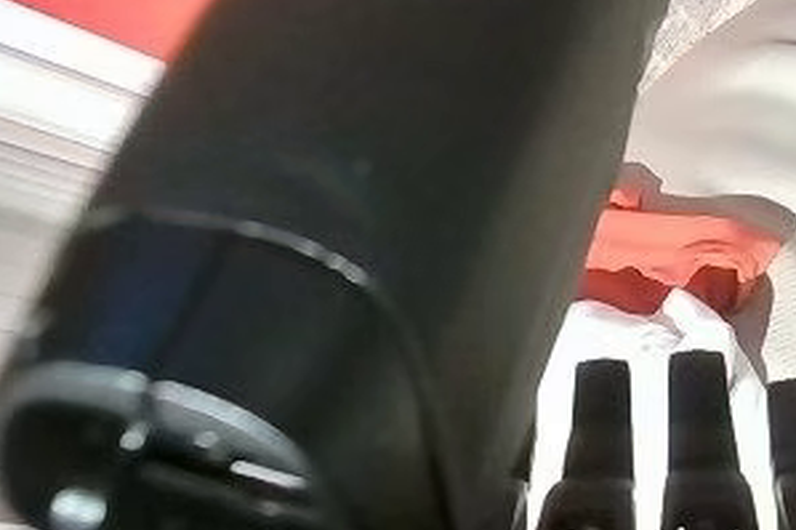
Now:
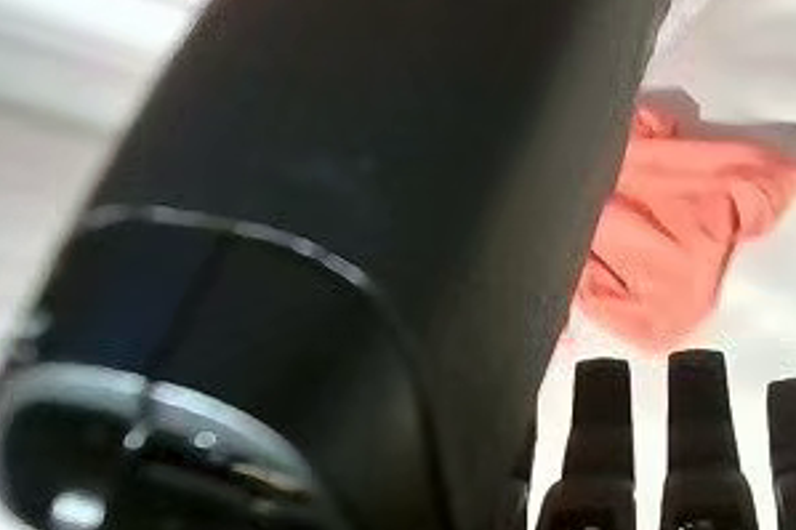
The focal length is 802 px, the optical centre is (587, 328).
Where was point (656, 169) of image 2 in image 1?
[625, 242]
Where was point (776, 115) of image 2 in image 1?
[736, 188]
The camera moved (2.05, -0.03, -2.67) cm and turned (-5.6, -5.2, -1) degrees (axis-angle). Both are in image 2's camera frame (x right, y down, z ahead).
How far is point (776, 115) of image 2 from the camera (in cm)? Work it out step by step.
Match in image 1: (736, 188)
Lens distortion: small
Without the rotation = (736, 188) rotated by (5.6, 5.2, 1) degrees = (820, 105)
Parallax in x = 820 - 776 = 44 px
Pixels from centre = 820 - 587 = 233 px
Depth = (focal length · move right - pixels from centre · move ahead) / parallax = (802 · 2.05 - 233 · (-2.67)) / 44 = (1644.1 - (-622.11)) / 44 = 2266.21 / 44 = 51.5 cm
